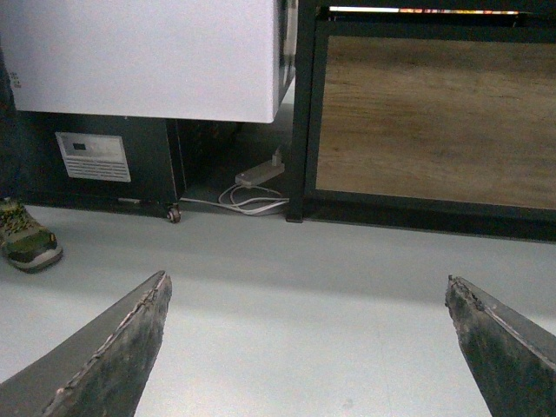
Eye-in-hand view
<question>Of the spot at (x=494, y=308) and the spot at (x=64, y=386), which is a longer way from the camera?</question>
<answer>the spot at (x=494, y=308)</answer>
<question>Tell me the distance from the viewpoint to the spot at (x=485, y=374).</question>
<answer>8.4 cm</answer>
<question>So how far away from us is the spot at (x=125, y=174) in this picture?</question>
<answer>106.8 cm</answer>
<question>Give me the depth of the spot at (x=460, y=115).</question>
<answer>86.9 cm</answer>
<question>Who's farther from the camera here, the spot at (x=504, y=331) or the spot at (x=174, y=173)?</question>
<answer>the spot at (x=174, y=173)</answer>
